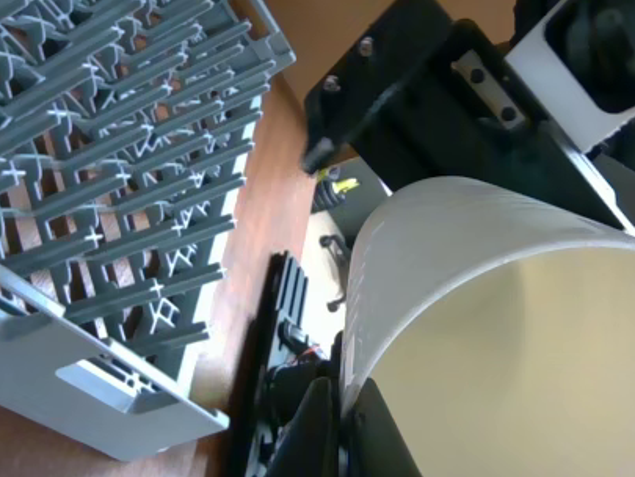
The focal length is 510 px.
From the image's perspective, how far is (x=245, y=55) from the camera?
60.6cm

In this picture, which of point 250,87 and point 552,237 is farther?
point 250,87

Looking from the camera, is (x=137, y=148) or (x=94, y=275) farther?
(x=137, y=148)

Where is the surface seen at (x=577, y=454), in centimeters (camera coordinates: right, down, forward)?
(6.1, 5.1, 11.7)

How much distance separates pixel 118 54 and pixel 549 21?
40.7cm

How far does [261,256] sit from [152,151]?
206 mm

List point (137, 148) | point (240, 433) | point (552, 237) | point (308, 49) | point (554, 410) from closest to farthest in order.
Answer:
point (552, 237) < point (554, 410) < point (137, 148) < point (240, 433) < point (308, 49)

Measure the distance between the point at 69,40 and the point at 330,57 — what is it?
472 mm

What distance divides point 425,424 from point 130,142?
31.6cm

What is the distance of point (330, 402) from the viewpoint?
0.268 feet

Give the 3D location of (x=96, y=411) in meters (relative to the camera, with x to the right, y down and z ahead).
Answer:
(-0.137, 0.107, 0.326)

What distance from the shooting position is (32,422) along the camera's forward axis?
1.098 feet

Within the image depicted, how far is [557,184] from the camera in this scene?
0.624 ft

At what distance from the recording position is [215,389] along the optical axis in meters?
0.499

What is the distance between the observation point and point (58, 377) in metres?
0.294

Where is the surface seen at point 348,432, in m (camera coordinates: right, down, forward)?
(0.005, 0.029, 0.078)

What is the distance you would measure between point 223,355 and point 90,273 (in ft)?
0.562

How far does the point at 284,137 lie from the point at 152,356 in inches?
18.08

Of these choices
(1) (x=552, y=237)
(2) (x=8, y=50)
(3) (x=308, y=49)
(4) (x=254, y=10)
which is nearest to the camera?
(1) (x=552, y=237)

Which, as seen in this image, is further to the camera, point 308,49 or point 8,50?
point 308,49

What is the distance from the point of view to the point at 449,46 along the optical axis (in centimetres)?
19.3

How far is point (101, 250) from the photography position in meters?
0.391

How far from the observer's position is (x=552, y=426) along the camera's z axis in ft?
0.404
